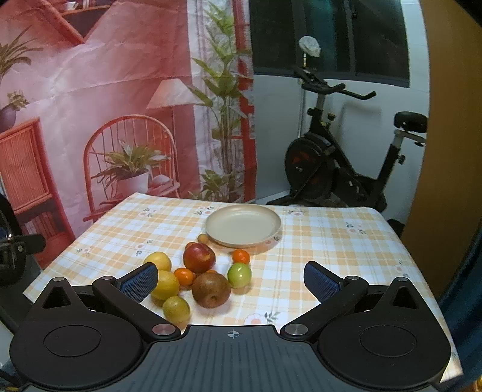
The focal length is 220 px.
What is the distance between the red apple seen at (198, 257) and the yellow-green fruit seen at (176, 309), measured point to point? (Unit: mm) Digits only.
117
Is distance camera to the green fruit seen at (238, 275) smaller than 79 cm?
Yes.
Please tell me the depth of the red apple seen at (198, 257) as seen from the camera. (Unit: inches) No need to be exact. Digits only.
17
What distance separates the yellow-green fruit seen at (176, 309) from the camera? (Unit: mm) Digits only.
332
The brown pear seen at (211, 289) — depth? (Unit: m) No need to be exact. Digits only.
0.35
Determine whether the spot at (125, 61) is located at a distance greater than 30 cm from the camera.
Yes.
